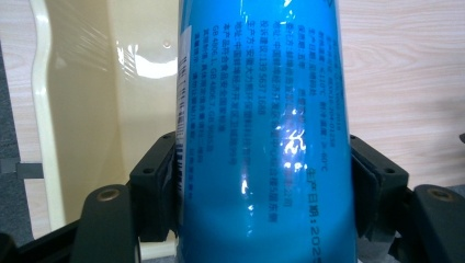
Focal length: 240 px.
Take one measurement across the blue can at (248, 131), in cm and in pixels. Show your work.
Real size ≈ 5.5 cm
Edge pixels: (176, 131), (348, 131)
Size in the image = 348 − 176 = 172 px
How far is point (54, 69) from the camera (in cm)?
18.6
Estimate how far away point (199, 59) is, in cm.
7.1
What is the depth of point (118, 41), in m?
0.306
